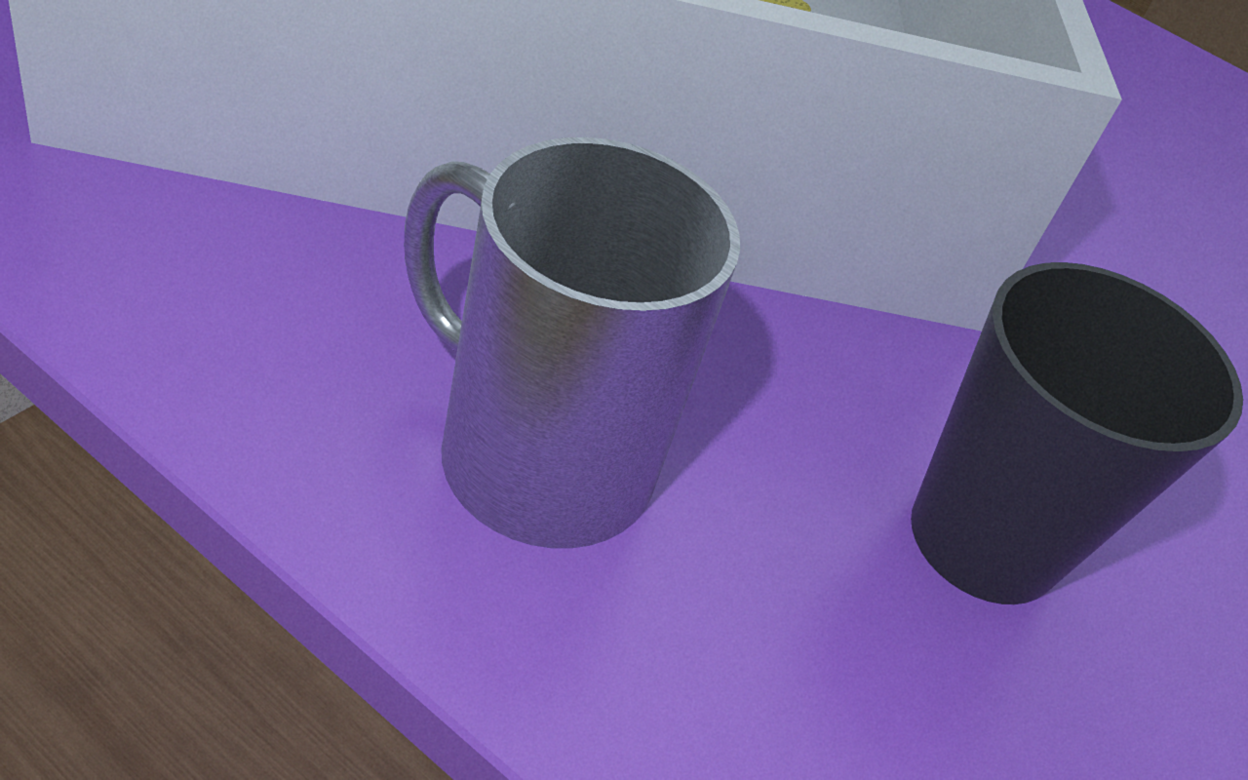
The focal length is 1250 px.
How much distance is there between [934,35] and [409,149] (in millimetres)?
304

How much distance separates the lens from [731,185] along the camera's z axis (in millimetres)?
493

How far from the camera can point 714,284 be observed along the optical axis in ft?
1.15

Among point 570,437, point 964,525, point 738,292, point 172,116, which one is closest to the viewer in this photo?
point 570,437

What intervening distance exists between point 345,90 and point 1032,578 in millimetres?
304

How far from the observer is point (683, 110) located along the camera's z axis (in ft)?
1.54

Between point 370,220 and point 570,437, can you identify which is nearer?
point 570,437

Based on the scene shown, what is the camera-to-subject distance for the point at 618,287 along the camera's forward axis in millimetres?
426

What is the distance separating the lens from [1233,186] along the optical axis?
0.67 meters

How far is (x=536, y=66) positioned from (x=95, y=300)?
179 mm

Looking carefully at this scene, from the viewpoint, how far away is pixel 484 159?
1.607ft

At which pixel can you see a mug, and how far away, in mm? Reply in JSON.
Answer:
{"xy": [561, 356], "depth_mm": 352}

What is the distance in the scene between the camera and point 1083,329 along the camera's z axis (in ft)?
1.40

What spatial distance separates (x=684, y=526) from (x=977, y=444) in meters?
0.10

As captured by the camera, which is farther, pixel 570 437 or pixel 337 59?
pixel 337 59

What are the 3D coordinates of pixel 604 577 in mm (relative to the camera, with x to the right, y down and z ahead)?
(-6, 62, 412)

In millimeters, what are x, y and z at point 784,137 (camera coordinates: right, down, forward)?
(61, -96, 475)

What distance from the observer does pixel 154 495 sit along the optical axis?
0.42 meters
